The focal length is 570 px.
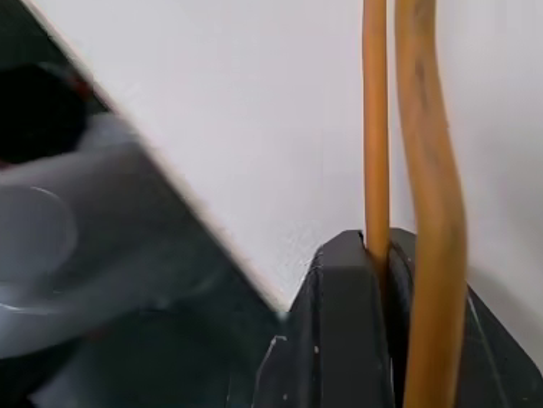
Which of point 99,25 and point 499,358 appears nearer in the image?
point 499,358

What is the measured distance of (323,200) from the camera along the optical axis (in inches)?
4.33

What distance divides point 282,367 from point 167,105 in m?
0.08

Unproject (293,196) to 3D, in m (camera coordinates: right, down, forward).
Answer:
(0.005, -0.002, 0.113)

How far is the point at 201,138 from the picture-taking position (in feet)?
0.41

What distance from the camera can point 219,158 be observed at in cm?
12.1

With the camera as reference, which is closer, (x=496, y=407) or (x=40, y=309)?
(x=496, y=407)

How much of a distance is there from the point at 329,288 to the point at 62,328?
0.957 ft

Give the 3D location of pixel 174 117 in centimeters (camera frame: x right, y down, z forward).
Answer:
(-2.1, -1.9, 12.8)

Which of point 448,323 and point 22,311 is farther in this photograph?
point 22,311

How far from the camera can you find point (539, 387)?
0.06m

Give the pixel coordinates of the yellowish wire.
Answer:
[418,141]

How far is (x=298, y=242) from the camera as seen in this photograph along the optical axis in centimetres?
11.2

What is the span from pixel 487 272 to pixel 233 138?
5.8 cm

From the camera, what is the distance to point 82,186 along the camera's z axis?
1.129 feet

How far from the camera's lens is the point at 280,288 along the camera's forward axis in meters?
0.11

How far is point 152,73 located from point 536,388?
0.10m

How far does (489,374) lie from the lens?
0.209ft
